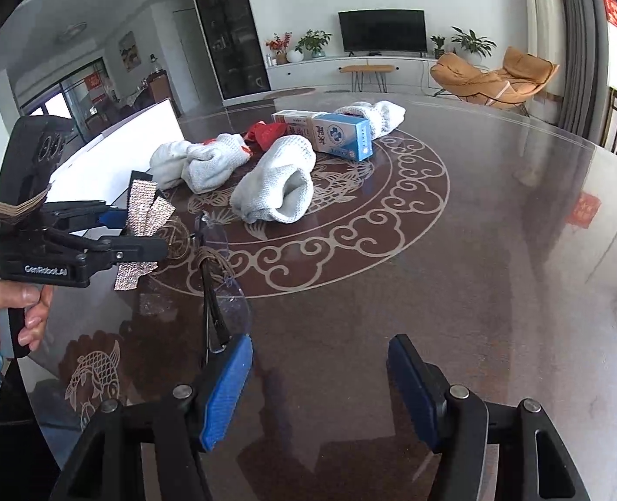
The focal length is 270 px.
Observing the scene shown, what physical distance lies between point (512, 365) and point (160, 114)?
57.6 centimetres

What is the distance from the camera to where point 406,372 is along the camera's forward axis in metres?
0.09

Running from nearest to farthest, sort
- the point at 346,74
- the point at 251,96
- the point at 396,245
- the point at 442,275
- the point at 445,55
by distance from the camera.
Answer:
the point at 442,275 → the point at 396,245 → the point at 445,55 → the point at 346,74 → the point at 251,96

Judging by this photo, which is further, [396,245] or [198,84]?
[198,84]

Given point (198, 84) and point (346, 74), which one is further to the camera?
point (198, 84)

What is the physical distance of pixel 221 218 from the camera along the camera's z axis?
23.1cm

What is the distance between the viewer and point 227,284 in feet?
0.57

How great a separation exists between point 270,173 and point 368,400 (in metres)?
0.16

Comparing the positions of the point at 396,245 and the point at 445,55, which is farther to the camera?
the point at 445,55

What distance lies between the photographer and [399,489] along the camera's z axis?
0.07 meters

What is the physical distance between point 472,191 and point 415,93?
260.1 cm

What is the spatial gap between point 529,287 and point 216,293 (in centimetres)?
20.6

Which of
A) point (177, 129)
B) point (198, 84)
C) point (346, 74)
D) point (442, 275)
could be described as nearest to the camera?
point (442, 275)

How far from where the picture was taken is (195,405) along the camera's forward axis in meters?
0.07

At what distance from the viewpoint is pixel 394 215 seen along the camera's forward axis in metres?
0.19

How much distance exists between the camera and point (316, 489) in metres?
0.08

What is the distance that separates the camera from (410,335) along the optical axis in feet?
0.41

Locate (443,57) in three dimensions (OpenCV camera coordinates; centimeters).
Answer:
(96.1, -144.6, 137.7)

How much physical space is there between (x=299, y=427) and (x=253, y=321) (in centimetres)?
6.7

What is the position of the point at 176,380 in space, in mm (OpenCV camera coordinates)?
(-79, 75, 128)

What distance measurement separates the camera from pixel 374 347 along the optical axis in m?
0.12

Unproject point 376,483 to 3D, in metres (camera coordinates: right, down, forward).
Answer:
(0.028, 0.098, 0.077)

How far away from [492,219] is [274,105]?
48.8 centimetres
